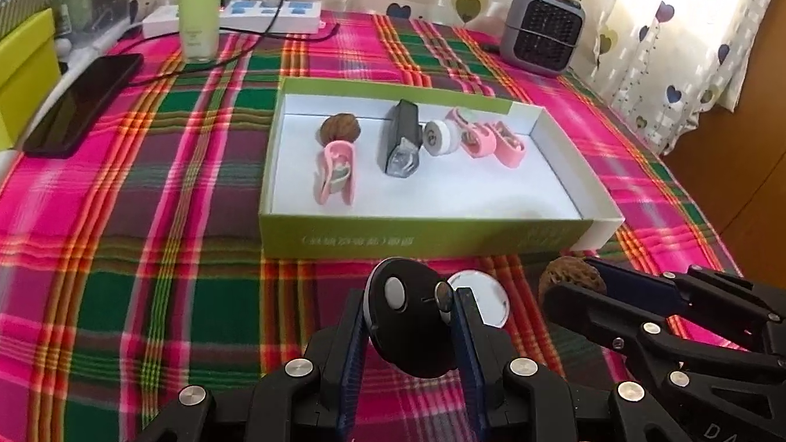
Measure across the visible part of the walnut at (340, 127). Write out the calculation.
True size ≈ 2.9 cm
Edges: (320, 130), (360, 126)
Size in pixels = √((360 - 320)² + (130 - 126)²) = 40 px
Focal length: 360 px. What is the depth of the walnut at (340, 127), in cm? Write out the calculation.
Depth = focal length × true size / size in pixels = 360 × 2.9 / 40 = 26.1 cm
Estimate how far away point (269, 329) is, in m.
0.160
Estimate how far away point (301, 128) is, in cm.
26.8
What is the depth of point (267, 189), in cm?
17.9
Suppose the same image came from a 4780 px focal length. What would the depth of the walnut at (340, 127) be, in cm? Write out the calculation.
Depth = focal length × true size / size in pixels = 4780 × 2.9 / 40 = 346.6 cm
